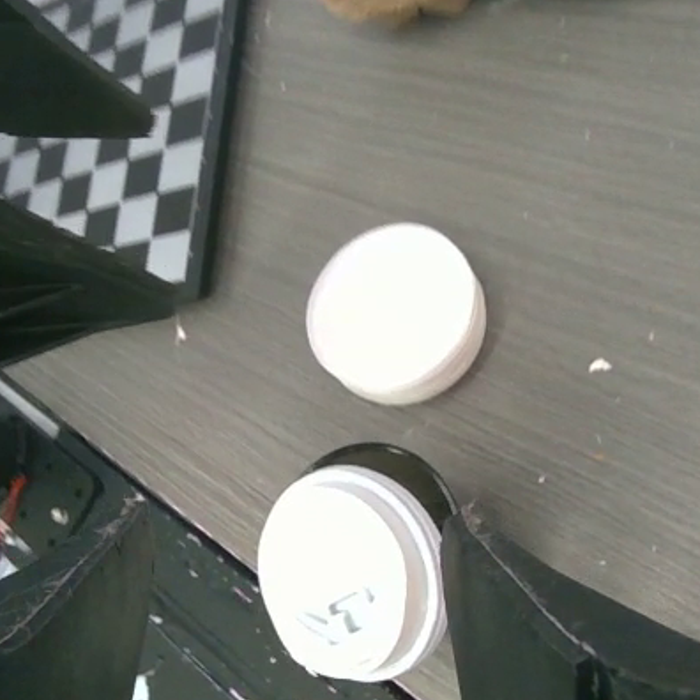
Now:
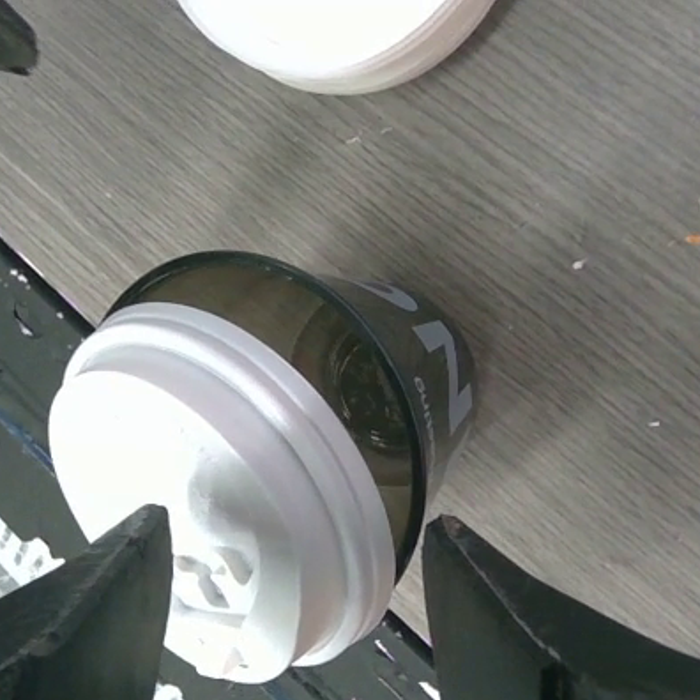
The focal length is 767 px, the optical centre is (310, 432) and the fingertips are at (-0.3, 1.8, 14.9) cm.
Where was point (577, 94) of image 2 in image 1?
[524, 395]
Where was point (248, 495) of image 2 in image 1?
[385, 549]
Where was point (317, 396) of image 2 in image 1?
[420, 505]
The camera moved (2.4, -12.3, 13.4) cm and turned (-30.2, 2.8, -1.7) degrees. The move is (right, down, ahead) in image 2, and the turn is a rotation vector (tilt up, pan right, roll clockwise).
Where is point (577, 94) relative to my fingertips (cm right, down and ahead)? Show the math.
In image 1: (524, 395)
Lens distortion: small
Without the rotation = (524, 395) rotated by (30.2, -2.8, 1.7) degrees = (527, -54)
Parallax in y = -54 − 94 = -148 px
Pixels from centre = -54 − 432 = -486 px
Depth = (focal length × move down − pixels from centre × move ahead) ÷ parallax = (767 × (-12.3) − (-486) × 13.4) ÷ (-148) = (-9434.1 − (-6512.4)) ÷ (-148) = -2921.7 ÷ (-148) = 19.7 cm
Right of the camera = (x − centre x) × depth ÷ focal length = (577 − 310) × 19.7 ÷ 767 = 6.9 cm
Down from the camera = (y − centre y) × depth ÷ focal length = (94 − 432) × 19.7 ÷ 767 = -8.7 cm
From the fingertips = (right, down, depth) − fingertips = (6.9, -8.7, 19.7) − (-0.3, 1.8, 14.9) = (7.2, -10.5, 4.8) cm
Is that point where the fingertips would close? no
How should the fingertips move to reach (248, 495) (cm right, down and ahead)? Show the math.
In image 1: (385, 549)
Lens distortion: small
Without the rotation = (385, 549) rotated by (30.2, -2.8, 1.7) degrees = (353, 132)
Parallax in y = 132 − 495 = -363 px
Pixels from centre = 132 − 432 = -300 px
Depth = (focal length × move down − pixels from centre × move ahead) ÷ parallax = (767 × (-12.3) − (-300) × 13.4) ÷ (-363) = (-9434.1 − (-4020)) ÷ (-363) = -5414.1 ÷ (-363) = 14.9 cm
Right of the camera = (x − centre x) × depth ÷ focal length = (248 − 310) × 14.9 ÷ 767 = -1.2 cm
Down from the camera = (y − centre y) × depth ÷ focal length = (495 − 432) × 14.9 ÷ 767 = 1.2 cm
From the fingertips = (right, down, depth) − fingertips = (-1.2, 1.2, 14.9) − (-0.3, 1.8, 14.9) = (-0.9, -0.6, 0.0) cm
Is that point where the fingertips would close? yes
